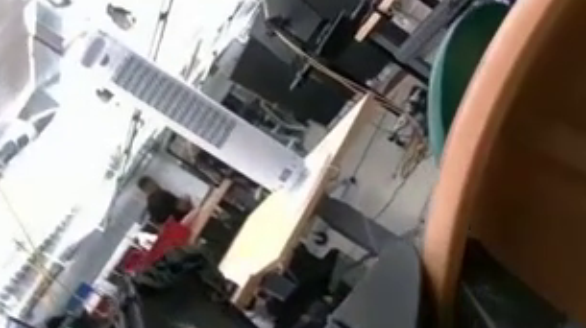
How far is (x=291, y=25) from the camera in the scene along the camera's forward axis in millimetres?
3442

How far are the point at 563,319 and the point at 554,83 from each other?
0.052 meters

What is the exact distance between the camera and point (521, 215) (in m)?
0.110

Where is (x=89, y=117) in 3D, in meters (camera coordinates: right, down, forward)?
(-1.470, -0.340, 4.810)

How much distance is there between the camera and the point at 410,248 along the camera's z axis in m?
0.094

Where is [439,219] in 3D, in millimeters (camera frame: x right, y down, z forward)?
(22, 9, 93)

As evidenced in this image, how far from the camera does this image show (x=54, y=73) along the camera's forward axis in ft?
15.842

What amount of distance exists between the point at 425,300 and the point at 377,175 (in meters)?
3.765

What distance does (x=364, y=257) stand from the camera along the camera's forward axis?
2648mm

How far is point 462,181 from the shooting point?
9.0cm

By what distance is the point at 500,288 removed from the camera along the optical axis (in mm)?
79

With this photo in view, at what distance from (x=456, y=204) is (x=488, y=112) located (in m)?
0.014

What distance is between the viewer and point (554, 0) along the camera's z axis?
0.284 feet

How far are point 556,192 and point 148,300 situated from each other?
58.2 centimetres

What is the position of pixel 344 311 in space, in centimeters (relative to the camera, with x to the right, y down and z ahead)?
(0.6, 1.8, 7.4)

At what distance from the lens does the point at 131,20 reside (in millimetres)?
4737

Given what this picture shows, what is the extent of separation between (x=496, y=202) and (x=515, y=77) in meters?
0.029
